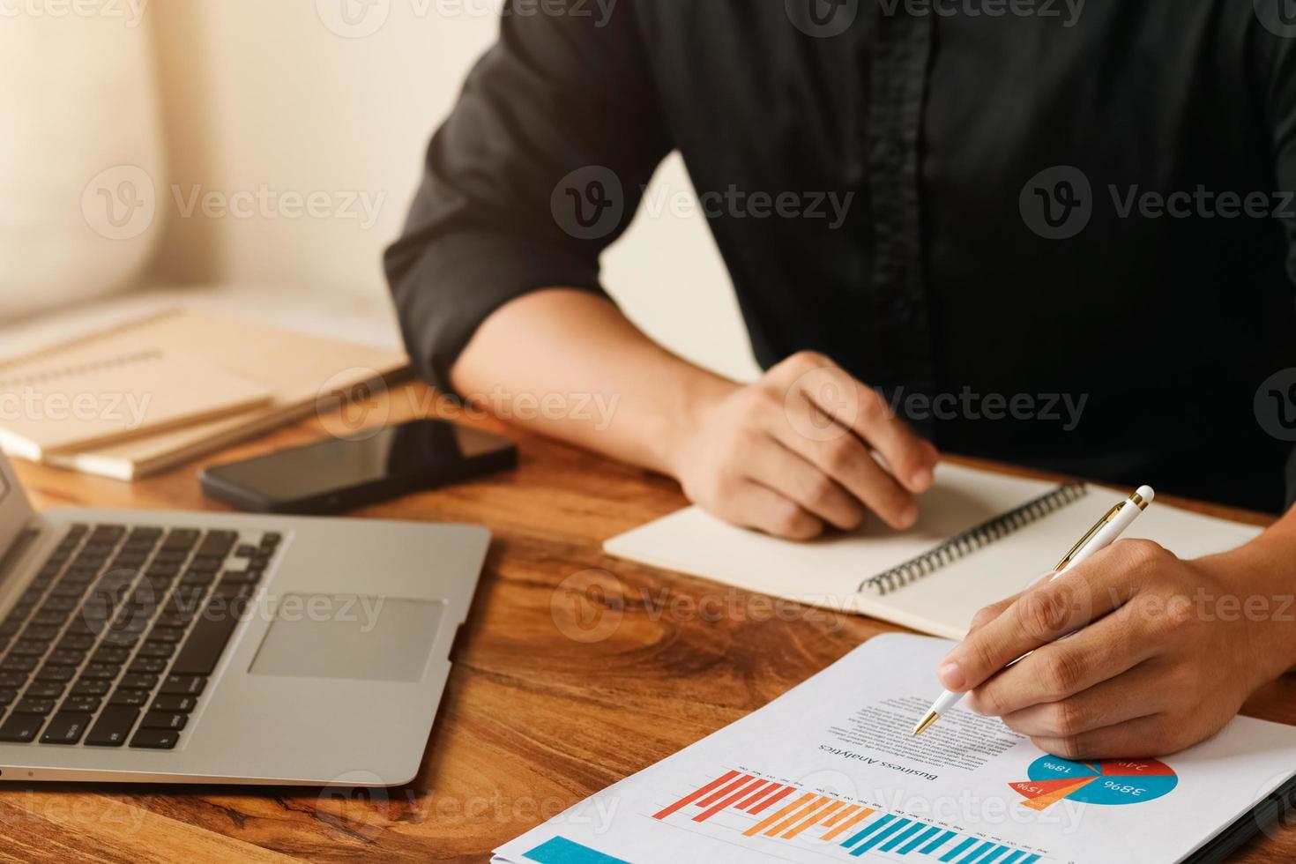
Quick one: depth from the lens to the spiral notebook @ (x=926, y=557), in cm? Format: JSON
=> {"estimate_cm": 84.8}
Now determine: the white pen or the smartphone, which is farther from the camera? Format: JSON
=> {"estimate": "smartphone"}
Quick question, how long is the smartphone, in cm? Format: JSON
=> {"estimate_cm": 14.6}
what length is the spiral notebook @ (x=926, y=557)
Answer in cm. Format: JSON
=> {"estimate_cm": 27.2}
